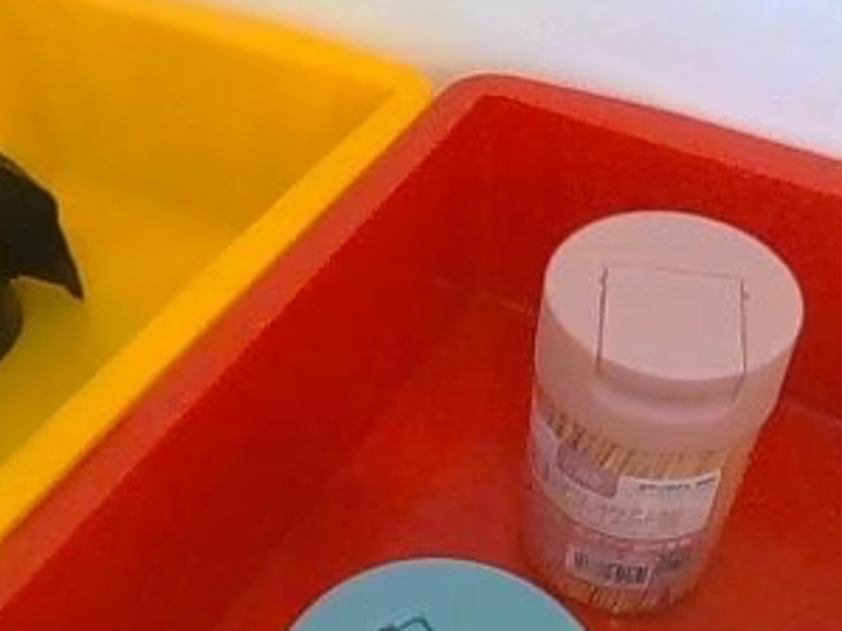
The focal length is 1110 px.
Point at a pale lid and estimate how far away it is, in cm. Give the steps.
Pixel: (671, 308)
Edges: (543, 310), (790, 351)
Size in the image = sqrt((790 - 543)^2 + (351 - 310)^2) = 250 px
Real size ≈ 4.6 cm
Distance from the camera = focal length * real size / size in the image = 1110 * 4.6 / 250 = 20.4 cm
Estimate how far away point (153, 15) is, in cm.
31.8
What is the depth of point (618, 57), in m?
0.287
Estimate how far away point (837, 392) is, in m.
0.293
